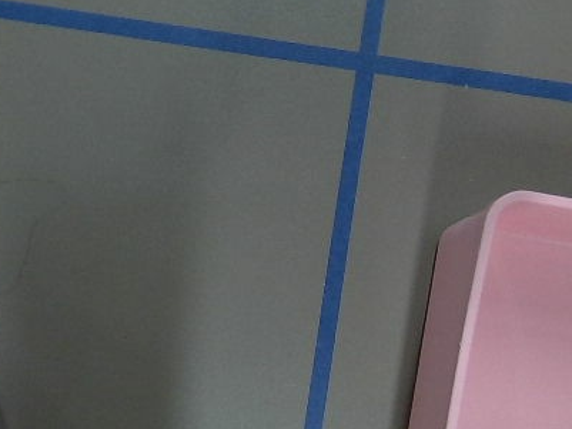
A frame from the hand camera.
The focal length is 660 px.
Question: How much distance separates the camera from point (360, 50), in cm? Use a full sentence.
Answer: The estimated depth of point (360, 50) from the camera is 37.1 cm.

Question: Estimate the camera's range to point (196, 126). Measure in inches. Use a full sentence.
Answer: Seen from the camera, point (196, 126) lies at a depth of 14.4 in.

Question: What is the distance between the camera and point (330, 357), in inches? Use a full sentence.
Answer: The distance from the camera to point (330, 357) is 14.2 in.

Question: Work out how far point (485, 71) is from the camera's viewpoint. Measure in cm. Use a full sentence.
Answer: The distance from the camera to point (485, 71) is 37.2 cm.

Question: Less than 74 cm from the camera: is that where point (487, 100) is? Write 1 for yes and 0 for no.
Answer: 1

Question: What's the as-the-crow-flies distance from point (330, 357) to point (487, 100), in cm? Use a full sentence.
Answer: A straight line from point (330, 357) to point (487, 100) would be 16.7 cm long.

